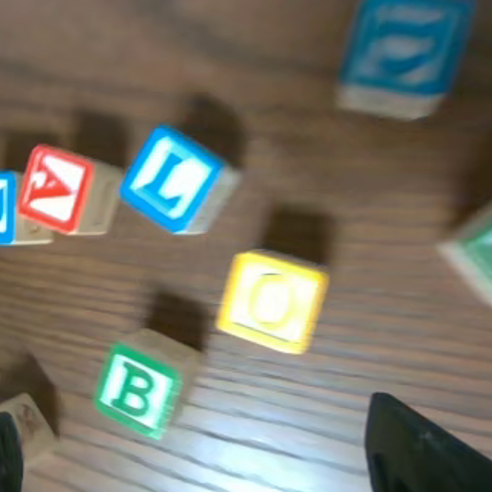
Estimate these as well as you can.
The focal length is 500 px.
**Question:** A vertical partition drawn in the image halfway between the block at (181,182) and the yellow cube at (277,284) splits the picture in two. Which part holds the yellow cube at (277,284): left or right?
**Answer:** Right

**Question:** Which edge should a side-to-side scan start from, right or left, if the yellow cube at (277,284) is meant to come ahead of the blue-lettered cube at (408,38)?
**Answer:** Left

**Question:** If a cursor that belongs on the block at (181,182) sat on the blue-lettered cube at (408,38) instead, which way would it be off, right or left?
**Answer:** Right

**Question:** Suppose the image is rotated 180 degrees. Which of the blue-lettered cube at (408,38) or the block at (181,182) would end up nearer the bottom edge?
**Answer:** The blue-lettered cube

